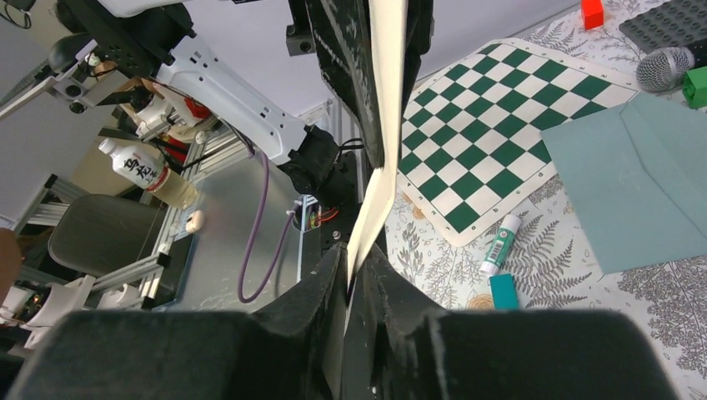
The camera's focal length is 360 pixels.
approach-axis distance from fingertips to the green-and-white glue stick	15.8 centimetres
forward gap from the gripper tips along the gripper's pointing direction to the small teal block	9.8 centimetres
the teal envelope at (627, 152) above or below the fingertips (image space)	above
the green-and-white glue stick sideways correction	right by 17.5 centimetres
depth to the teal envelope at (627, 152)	43.1 centimetres
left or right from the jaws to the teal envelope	right
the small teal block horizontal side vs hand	right
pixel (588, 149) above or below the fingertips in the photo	above
